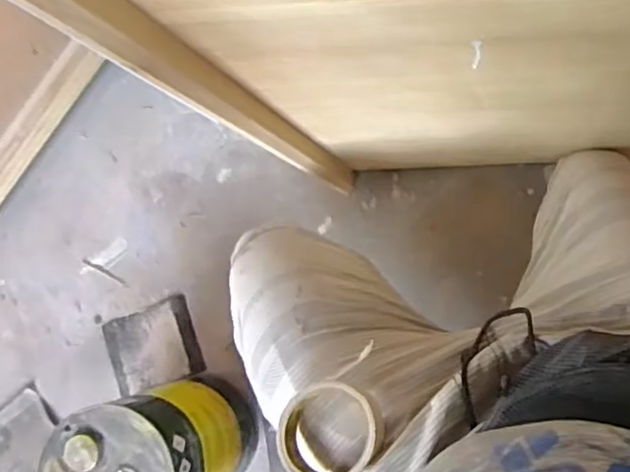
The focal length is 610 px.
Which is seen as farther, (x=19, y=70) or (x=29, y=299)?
(x=29, y=299)

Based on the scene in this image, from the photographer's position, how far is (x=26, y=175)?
3.390ft

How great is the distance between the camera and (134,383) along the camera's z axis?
3.134 ft

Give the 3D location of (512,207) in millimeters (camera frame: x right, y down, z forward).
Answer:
(266, -38, 785)

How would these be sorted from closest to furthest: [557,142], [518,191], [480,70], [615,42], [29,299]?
[615,42] → [480,70] → [557,142] → [518,191] → [29,299]

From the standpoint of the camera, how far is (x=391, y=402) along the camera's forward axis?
0.551 m

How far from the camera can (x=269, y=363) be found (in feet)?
2.010

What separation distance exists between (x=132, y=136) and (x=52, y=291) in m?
0.259

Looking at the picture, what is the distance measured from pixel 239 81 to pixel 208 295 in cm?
48.7

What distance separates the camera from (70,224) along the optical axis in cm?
102.4

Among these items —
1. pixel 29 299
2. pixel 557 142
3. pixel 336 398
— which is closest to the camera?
pixel 336 398

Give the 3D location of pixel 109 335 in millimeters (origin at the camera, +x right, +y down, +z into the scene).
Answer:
(-289, 147, 991)

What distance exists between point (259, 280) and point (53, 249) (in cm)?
49.1

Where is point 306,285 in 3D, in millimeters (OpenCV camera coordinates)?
(-4, 50, 625)

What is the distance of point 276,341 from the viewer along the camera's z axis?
0.611m

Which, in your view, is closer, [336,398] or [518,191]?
[336,398]

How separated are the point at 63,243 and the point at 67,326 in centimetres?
12.7

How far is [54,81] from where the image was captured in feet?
3.213

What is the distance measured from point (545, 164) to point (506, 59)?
1.144 feet

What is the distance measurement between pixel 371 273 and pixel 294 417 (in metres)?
0.172

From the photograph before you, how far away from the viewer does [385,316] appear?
23.87 inches

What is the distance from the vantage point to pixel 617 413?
1.322ft
